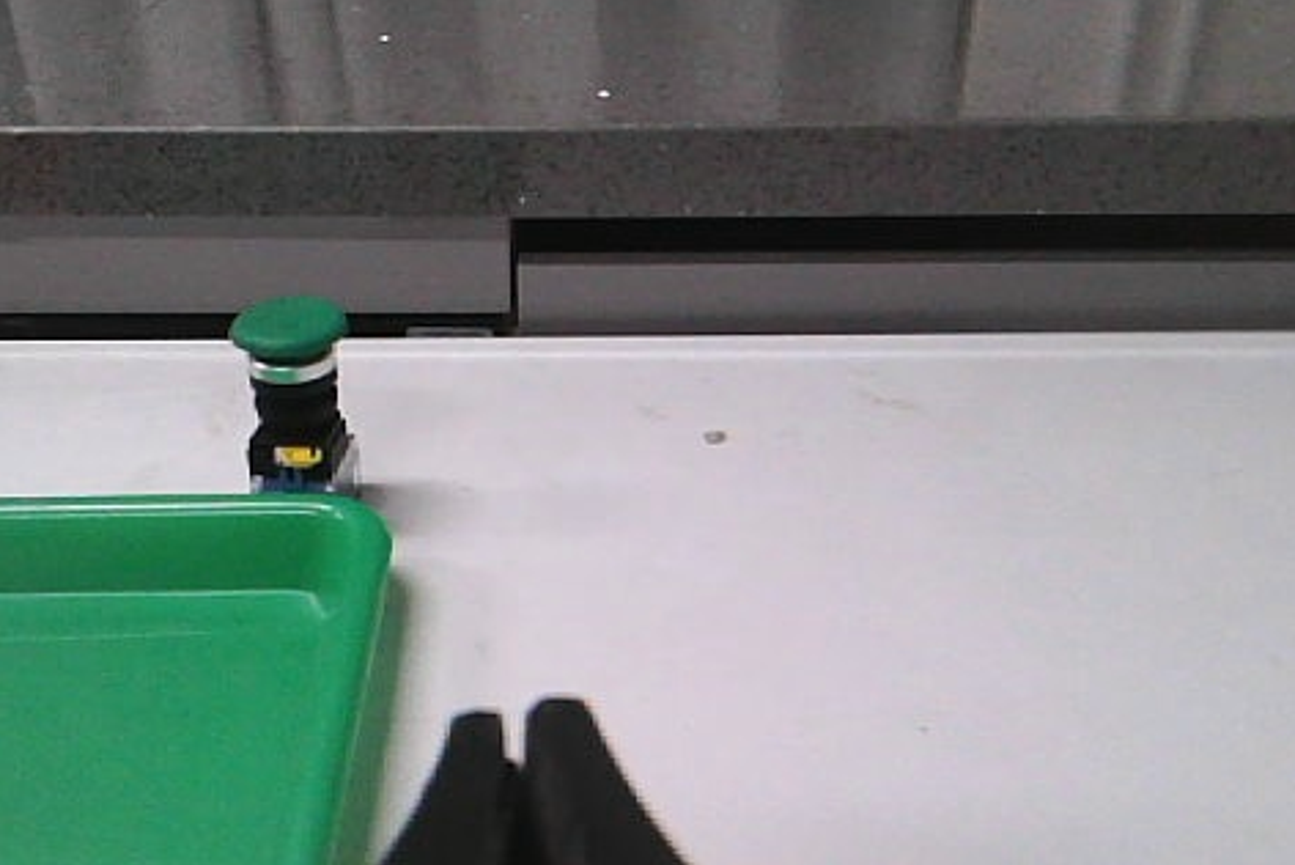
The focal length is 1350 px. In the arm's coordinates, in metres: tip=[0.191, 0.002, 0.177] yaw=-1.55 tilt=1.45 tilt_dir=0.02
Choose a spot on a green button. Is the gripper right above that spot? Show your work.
Green button: at (294, 328)
Going straight down, the gripper lands: below the picture
Offset right in the picture ~ -0.076 m
Offset up in the picture ~ 0.317 m
Picture right, in the arm's axes = (cos(yaw), sin(yaw)) = (cos(-1.55), sin(-1.55)) = (0.021, -1.000)
Picture up, in the arm's axes = (-sin(yaw), cos(yaw)) = (1.000, 0.021)
Move = offset right * picture right + offset up * picture up = -0.076 * (0.021, -1.000) + 0.317 * (1.000, 0.021) = (0.315, 0.083) m
Target = tip + move = (0.191, 0.002) + (0.315, 0.083) = (0.506, 0.085) m
Length of the move = sqrt(0.315**2 + 0.083**2) = 0.326 m
Lined up (within 0.02 m)? 0.326 >= 0.02, so no
